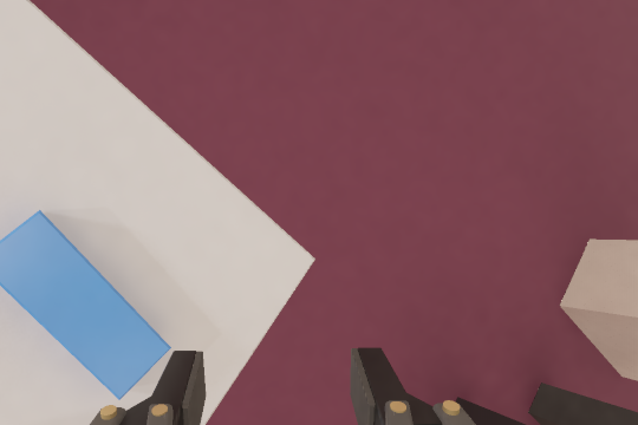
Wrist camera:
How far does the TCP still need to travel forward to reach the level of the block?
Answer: 2.8 inches
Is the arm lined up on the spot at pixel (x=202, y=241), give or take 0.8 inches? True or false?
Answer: False
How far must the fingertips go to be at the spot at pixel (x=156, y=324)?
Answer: 5.3 inches
